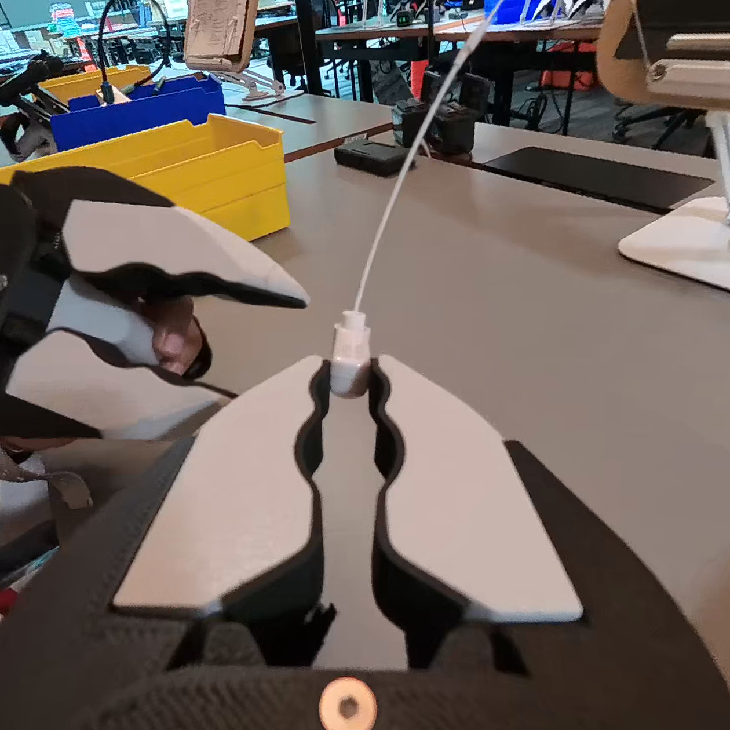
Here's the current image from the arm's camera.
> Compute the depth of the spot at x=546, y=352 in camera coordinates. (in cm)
33.8 cm
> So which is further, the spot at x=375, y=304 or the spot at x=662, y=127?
the spot at x=662, y=127
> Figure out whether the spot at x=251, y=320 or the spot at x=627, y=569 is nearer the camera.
the spot at x=627, y=569
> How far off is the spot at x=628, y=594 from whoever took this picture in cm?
6.7 cm
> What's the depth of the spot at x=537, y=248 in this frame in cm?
45.9 cm
